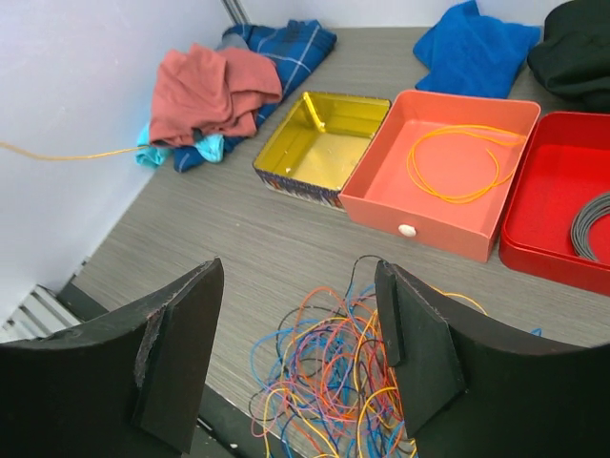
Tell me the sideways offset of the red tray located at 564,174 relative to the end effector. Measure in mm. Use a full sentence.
The horizontal offset in the image from the tool tip to the red tray located at 564,174 is 313 millimeters right.
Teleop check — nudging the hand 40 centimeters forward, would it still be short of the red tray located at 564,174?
no
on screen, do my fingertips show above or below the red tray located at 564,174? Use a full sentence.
The fingertips appear below the red tray located at 564,174 in the frame.
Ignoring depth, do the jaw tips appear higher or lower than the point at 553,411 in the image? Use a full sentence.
The jaw tips are higher in the image.
